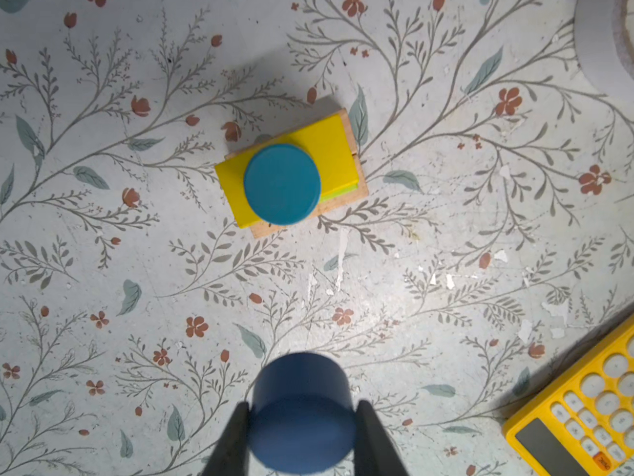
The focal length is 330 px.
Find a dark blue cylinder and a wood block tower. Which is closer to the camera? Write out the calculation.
Dark blue cylinder: at (302, 427), depth ≈ 8.6 cm
Wood block tower: at (289, 175), depth ≈ 12.1 cm
Depths: 8.6 < 12.1
Answer: dark blue cylinder
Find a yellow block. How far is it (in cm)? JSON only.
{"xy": [332, 145], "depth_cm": 14.6}
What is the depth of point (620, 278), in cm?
22.6
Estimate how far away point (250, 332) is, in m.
0.237
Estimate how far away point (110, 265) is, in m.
0.225
